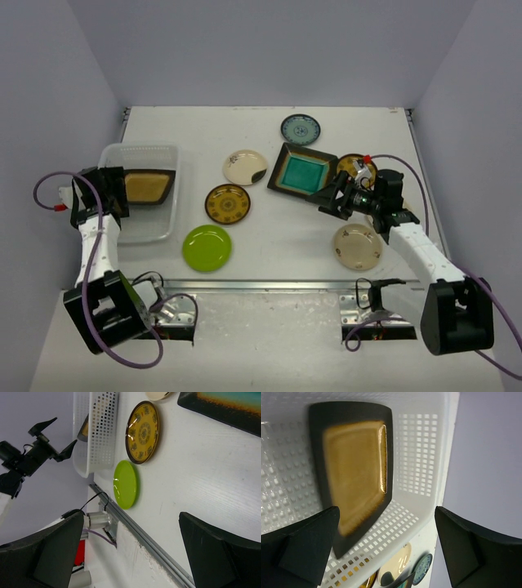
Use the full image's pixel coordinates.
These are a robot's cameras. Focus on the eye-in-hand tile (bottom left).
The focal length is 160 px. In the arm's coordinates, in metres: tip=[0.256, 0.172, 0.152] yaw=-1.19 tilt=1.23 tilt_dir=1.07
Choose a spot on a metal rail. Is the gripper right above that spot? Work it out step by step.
Metal rail: at (140, 541)
Where the gripper would land: (230, 504)
Offset right in the picture ≈ -0.241 m
Offset up in the picture ≈ -0.122 m
Picture right, in the arm's axes = (cos(yaw), sin(yaw)) = (cos(-1.19), sin(-1.19)) = (0.372, -0.928)
Picture up, in the arm's axes = (-sin(yaw), cos(yaw)) = (0.928, 0.372)
Move = offset right × picture right + offset up × picture up = -0.241 × (0.372, -0.928) + (-0.122) × (0.928, 0.372) = (-0.203, 0.178) m
Target = tip + move = (0.256, 0.172) + (-0.203, 0.178) = (0.053, 0.350) m
Length of the move = √((-0.203)² + 0.178²) = 0.270 m
Lined up (within 0.02 m)? 0.270 ≥ 0.02, so no
